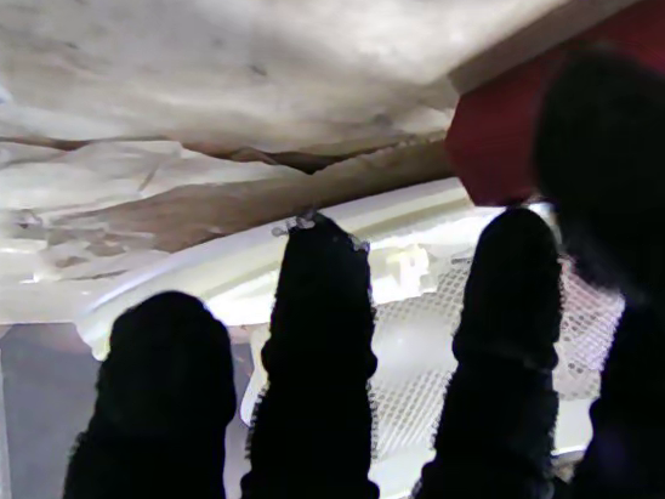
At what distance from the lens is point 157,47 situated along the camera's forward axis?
95 mm

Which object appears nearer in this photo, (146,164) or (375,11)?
(375,11)

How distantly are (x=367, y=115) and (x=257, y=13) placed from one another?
4.3cm

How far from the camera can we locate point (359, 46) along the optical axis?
0.320 feet

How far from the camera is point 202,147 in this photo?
0.453ft

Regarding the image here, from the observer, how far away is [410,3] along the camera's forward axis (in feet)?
0.284

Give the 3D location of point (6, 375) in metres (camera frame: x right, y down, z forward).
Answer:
(-0.221, 0.086, 0.480)

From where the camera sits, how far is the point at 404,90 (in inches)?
4.58

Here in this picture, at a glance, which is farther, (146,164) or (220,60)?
(146,164)

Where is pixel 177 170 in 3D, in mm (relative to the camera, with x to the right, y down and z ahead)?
(-33, -18, 151)

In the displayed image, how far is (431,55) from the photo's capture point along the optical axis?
0.340ft

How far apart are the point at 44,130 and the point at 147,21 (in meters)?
0.046

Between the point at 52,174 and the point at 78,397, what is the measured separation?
1.326ft

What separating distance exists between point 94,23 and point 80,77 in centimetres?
1.7

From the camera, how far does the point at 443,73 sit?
11.1 cm

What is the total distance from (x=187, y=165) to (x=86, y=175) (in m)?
0.022

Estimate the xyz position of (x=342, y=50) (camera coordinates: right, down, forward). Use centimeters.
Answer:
(0.2, -3.0, 9.9)

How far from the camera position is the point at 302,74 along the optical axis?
0.106m

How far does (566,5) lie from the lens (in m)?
0.090
